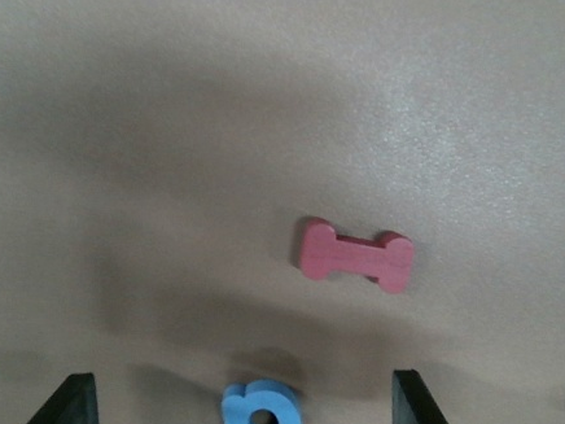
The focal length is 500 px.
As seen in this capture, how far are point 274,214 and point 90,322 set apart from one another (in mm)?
68

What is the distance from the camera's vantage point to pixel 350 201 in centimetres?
15.2

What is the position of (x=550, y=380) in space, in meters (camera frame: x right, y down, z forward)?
(0.086, 0.054, 0.163)

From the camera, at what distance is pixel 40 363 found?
6.35 inches

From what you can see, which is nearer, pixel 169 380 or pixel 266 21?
pixel 266 21

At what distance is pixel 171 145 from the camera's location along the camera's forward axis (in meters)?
0.149

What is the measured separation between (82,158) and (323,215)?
2.93 inches

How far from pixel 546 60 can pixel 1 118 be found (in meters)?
0.161

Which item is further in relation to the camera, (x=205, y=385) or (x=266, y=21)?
(x=205, y=385)

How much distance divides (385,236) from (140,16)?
0.097 meters

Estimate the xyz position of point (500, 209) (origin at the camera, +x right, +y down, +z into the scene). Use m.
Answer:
(0.066, -0.001, 0.153)

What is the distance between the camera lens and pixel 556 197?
15.2 cm

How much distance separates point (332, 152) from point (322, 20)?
38mm

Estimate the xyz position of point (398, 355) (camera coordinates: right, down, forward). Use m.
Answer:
(0.037, 0.046, 0.161)

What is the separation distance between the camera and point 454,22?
14.2cm

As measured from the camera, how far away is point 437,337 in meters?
0.160

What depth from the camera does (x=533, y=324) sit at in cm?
15.9

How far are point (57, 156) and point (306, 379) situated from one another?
0.104 m

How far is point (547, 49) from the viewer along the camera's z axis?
0.471 ft

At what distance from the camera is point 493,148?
5.87 inches
